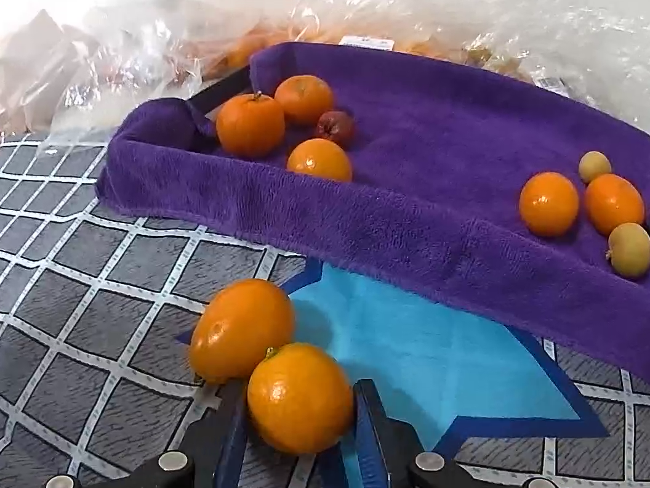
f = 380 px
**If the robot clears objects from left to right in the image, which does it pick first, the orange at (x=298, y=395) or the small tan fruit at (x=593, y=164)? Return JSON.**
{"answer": "the orange"}

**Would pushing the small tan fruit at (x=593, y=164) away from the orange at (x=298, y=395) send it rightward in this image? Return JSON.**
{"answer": "yes"}

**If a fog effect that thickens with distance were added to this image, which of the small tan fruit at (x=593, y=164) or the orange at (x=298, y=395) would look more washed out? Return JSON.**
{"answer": "the small tan fruit"}

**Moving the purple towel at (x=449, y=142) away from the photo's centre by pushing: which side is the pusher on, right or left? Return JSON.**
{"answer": "left"}

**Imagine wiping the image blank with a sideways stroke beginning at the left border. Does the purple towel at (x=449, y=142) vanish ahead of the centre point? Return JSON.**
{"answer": "no"}

